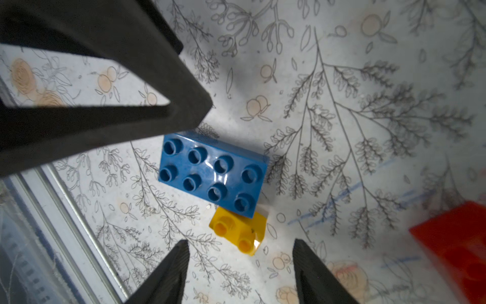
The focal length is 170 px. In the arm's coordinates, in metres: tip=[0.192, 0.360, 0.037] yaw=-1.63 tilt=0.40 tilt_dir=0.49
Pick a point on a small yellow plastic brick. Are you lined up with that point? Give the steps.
Small yellow plastic brick: pixel (231, 223)
Spot straight below the gripper: (242, 246)
Gap right in the image ≈ -0.009 m
Gap up in the image ≈ 0.010 m
Image right, in the arm's axes = (cos(yaw), sin(yaw)) = (cos(-1.63), sin(-1.63)) = (-0.059, -0.998)
Image up, in the arm's axes = (-sin(yaw), cos(yaw)) = (0.998, -0.059)
Move = gap right · image right + gap up · image up = -0.009 · (-0.059, -0.998) + 0.010 · (0.998, -0.059) = (0.011, 0.008) m
New position = tip + move = (0.192, 0.360) + (0.011, 0.008) = (0.203, 0.368) m
Distance to move = √(0.011² + 0.008²) = 0.014 m
Lined up (within 0.02 m)? 0.014 < 0.02, so yes
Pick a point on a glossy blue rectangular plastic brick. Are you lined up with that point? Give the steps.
Glossy blue rectangular plastic brick: pixel (213, 174)
Spot straight below the gripper: (242, 246)
Gap right in the image ≈ -0.018 m
Gap up in the image ≈ 0.037 m
Image right, in the arm's axes = (cos(yaw), sin(yaw)) = (cos(-1.63), sin(-1.63)) = (-0.059, -0.998)
Image up, in the arm's axes = (-sin(yaw), cos(yaw)) = (0.998, -0.059)
Move = gap right · image right + gap up · image up = -0.018 · (-0.059, -0.998) + 0.037 · (0.998, -0.059) = (0.038, 0.016) m
New position = tip + move = (0.192, 0.360) + (0.038, 0.016) = (0.230, 0.376) m
Distance to move = √(0.038² + 0.016²) = 0.041 m
Lined up (within 0.02 m)? 0.041 ≥ 0.02, so no
